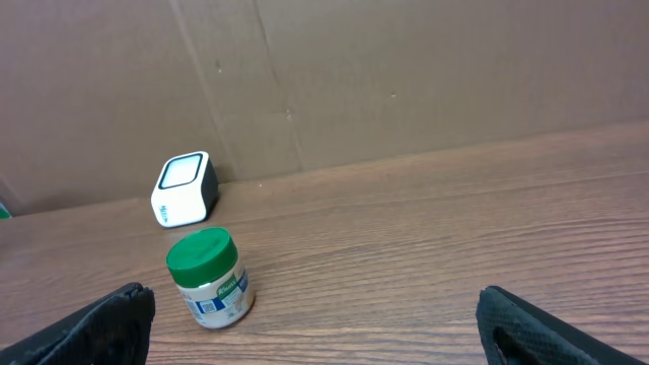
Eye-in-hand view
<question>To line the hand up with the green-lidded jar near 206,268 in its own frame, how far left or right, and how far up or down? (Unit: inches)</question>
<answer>Go 4.2 in left and 5.0 in down.</answer>
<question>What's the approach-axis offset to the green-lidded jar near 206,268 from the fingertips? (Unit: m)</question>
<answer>The green-lidded jar near 206,268: 0.170 m.</answer>
